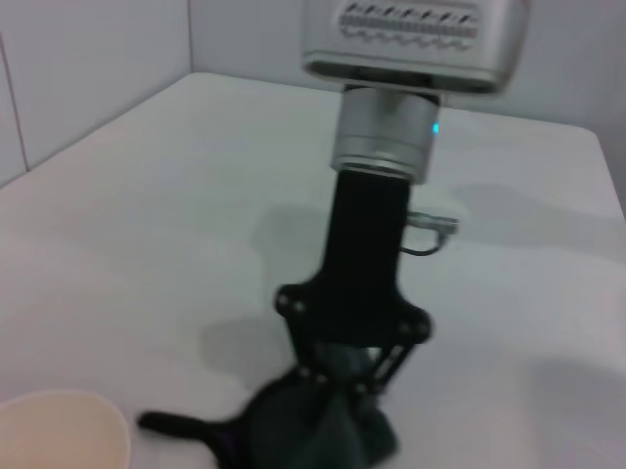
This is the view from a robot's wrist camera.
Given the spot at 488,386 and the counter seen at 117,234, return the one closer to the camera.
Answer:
the spot at 488,386
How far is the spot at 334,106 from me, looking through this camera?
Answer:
83.4 cm
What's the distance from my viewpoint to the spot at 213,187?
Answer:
61.2 cm
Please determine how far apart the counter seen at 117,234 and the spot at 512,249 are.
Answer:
35.5 cm
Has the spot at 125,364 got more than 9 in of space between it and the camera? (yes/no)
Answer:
yes
